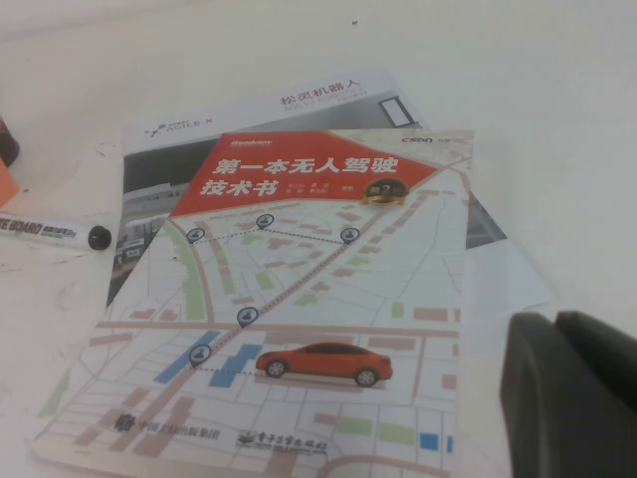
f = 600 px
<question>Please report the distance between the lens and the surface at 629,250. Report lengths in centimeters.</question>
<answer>Around 30.9 cm.</answer>
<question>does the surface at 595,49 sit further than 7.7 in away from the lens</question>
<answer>yep</answer>
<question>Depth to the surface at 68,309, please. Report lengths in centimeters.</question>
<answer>34.5 cm.</answer>
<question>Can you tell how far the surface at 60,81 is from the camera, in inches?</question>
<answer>Its depth is about 24.2 in.</answer>
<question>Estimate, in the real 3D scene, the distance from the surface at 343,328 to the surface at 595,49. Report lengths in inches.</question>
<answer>Roughly 13.5 in.</answer>
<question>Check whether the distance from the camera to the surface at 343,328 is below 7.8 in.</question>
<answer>nope</answer>
